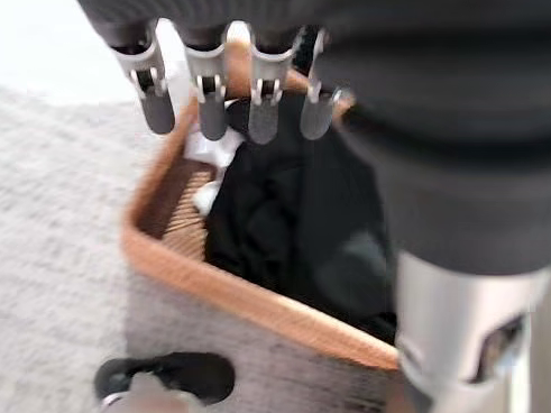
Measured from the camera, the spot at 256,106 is 16 cm away.
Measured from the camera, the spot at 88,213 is 55 cm away.
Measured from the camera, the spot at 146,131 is 65 cm away.
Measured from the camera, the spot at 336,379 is 57 cm away.
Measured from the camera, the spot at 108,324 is 49 cm away.
